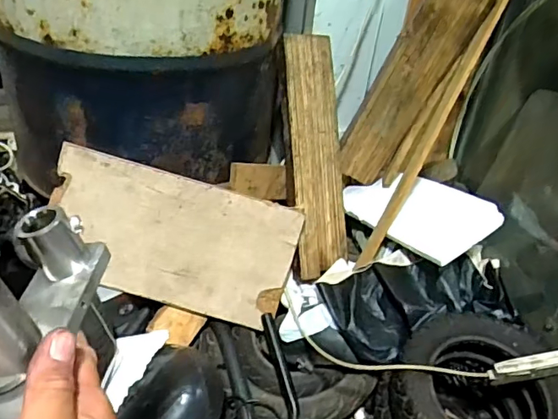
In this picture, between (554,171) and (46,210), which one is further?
(554,171)

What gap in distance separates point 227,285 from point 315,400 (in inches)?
10.05

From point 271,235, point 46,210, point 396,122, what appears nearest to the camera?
point 46,210

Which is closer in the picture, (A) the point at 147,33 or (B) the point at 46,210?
(B) the point at 46,210

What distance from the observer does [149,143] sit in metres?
0.940

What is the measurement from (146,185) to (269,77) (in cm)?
32.4

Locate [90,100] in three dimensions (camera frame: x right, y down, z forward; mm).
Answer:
(-324, -187, 902)

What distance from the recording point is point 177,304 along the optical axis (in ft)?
3.164

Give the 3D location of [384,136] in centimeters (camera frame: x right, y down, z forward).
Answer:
(21.8, -15.2, 108.5)

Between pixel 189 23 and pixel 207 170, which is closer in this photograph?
pixel 189 23

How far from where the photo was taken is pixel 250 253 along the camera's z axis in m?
0.956

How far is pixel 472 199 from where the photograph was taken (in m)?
1.013

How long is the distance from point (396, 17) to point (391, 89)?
0.181 m

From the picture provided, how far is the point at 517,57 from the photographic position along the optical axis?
123.5cm

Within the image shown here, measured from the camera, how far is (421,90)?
1021 millimetres

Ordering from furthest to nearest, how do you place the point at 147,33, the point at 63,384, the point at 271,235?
the point at 271,235 > the point at 147,33 > the point at 63,384

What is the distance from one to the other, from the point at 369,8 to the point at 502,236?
0.520 metres

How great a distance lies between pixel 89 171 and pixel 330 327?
1.665ft

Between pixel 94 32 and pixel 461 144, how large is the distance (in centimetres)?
83.2

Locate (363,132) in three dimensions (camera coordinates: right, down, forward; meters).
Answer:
(0.175, -0.161, 1.090)

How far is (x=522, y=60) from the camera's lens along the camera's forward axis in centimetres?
122.8

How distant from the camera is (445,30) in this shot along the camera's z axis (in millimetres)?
957

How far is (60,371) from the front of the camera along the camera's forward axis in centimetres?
28.5
